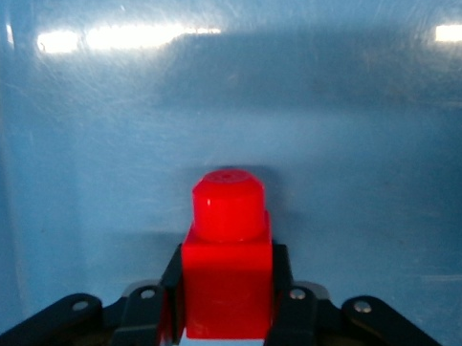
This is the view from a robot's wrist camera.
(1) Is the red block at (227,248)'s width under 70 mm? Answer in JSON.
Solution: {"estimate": true}
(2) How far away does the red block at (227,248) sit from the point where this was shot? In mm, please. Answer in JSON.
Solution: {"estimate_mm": 126}
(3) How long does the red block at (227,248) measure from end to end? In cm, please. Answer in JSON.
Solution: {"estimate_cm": 6.0}
